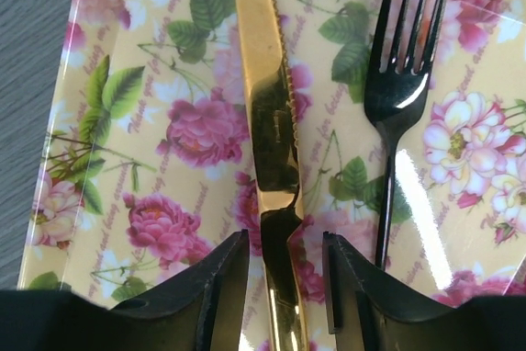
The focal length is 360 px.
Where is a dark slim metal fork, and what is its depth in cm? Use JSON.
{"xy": [397, 88], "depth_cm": 13.6}
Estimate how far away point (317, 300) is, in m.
0.16
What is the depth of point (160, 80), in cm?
14.7
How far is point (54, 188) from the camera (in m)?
0.15
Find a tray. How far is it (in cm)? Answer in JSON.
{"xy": [148, 166], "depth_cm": 15.5}
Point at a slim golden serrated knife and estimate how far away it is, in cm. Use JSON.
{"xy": [266, 73], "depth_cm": 13.5}
